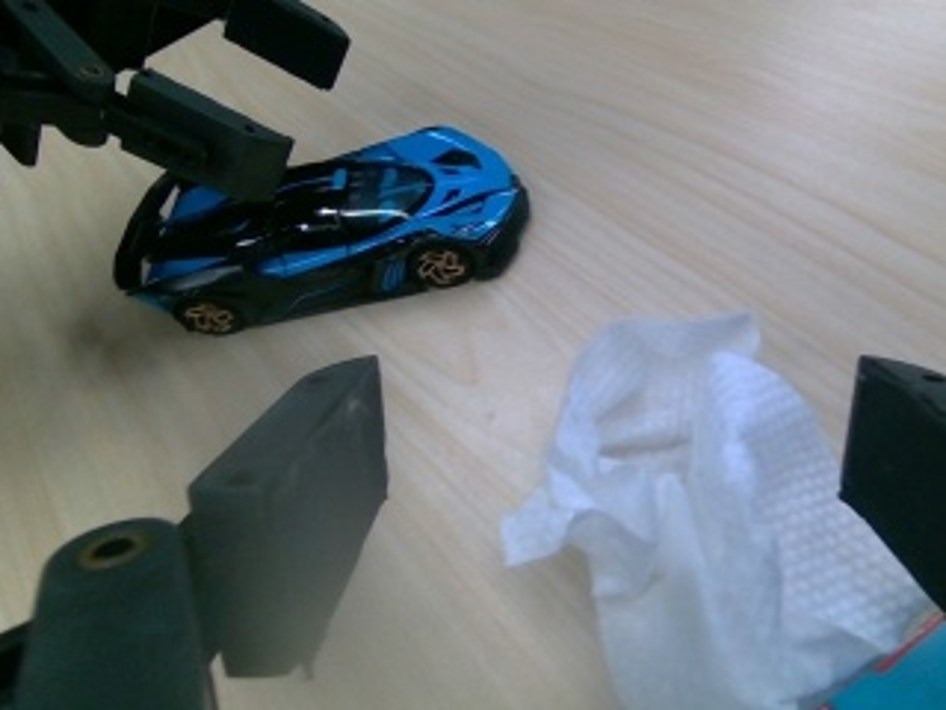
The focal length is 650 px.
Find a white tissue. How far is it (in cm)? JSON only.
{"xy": [755, 596], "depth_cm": 11.8}
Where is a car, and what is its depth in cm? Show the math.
Pixel: (385, 223)
Edge pixels: (116, 269), (526, 195)
Size in pixels = √((526 − 116)² + (269 − 195)²) = 417 px
Real size ≈ 15.3 cm
Depth = focal length × real size / size in pixels = 650 × 15.3 / 417 = 23.8 cm
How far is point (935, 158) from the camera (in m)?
0.23
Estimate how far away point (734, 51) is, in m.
0.29
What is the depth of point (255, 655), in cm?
6.8
